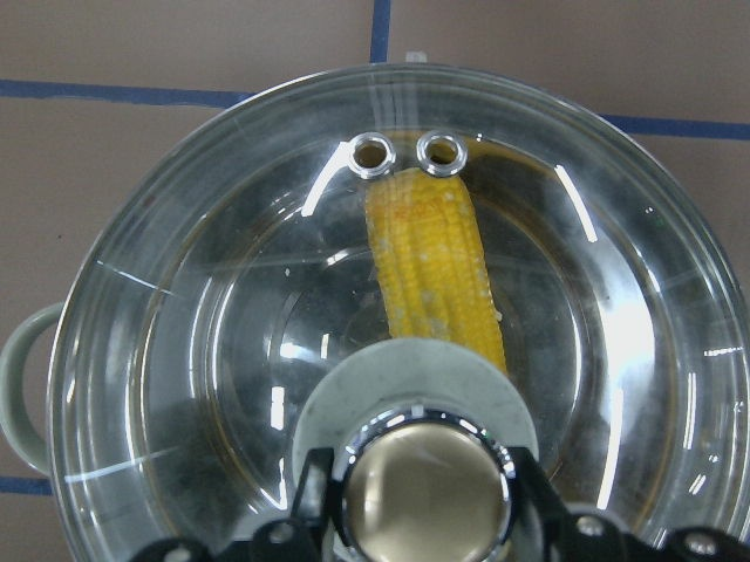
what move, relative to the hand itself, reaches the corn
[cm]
0.7 right, 7.1 up, 7.4 forward
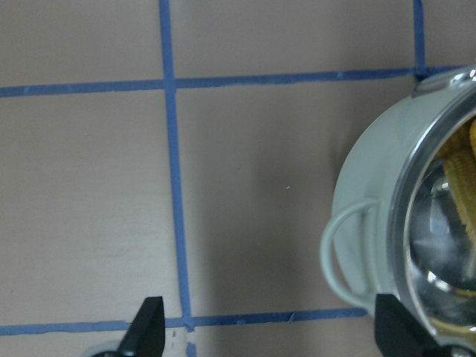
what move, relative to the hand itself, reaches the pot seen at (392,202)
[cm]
7.8 right, 3.8 up, 5.1 forward
